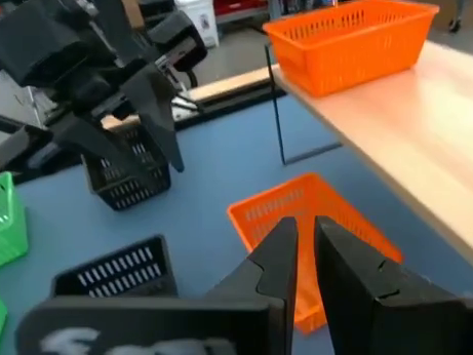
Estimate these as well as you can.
**Question:** Quick one: in the hand's frame, is the black basket located at <131, 272> up or down from the tool line, and how far? Measure in cm. Answer in JSON. Count down as positive.
**Answer:** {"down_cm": 15.6}

**Question:** what's the side-to-side gap from the fingers to the black basket located at <131, 272>
Measure in cm. Answer in JSON. Count right as positive.
**Answer:** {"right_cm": -15.2}

**Question:** How far ahead of your fingertips is the black basket located at <131, 272>, counting only the way the gripper faces? Measure in cm. Answer in JSON.
**Answer:** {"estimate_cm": 18.1}

